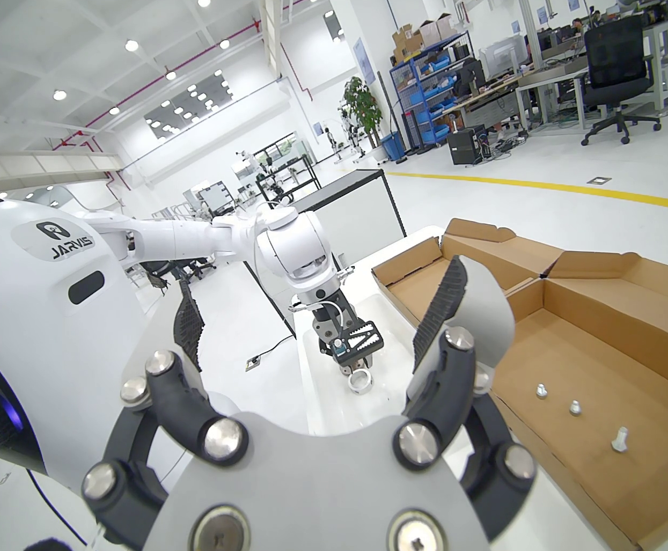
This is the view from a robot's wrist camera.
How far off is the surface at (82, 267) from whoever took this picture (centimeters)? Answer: 30.8 cm
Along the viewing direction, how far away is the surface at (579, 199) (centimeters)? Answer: 182.8 cm
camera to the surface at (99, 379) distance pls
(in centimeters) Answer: 30.3 cm
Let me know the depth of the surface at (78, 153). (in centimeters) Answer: 507.7 cm
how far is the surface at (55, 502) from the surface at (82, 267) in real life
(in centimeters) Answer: 279.3 cm
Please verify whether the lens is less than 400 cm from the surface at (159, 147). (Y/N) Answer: N
